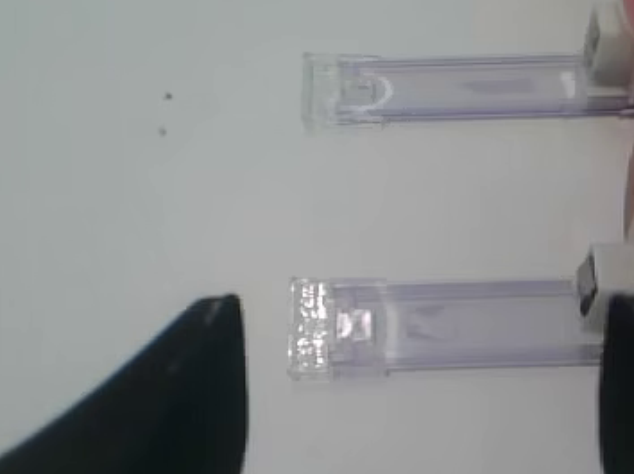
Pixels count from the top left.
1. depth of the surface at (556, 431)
31.0 cm
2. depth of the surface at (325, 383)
32.9 cm
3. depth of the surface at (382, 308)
34.0 cm
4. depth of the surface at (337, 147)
37.9 cm
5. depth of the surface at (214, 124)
39.3 cm
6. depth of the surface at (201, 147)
38.7 cm
